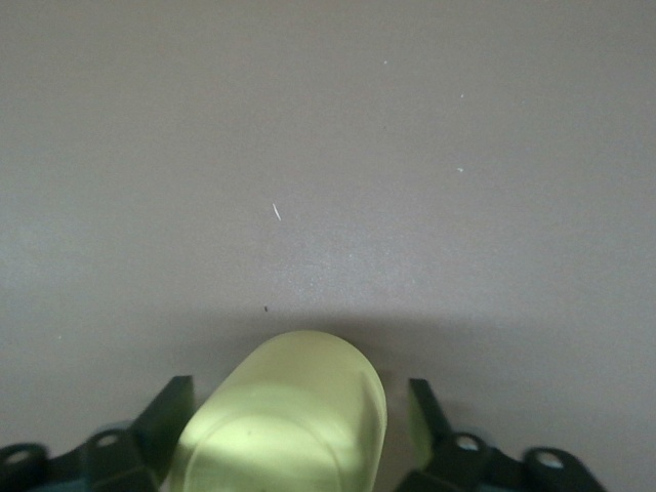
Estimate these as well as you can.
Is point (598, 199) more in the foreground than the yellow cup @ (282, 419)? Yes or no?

no

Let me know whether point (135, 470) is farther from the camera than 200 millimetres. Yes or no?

no

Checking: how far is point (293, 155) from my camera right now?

Maybe 20.9 centimetres.

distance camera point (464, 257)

19.4 centimetres, roughly.

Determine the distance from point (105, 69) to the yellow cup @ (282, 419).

roughly 22.3 centimetres

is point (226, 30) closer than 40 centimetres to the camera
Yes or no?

yes

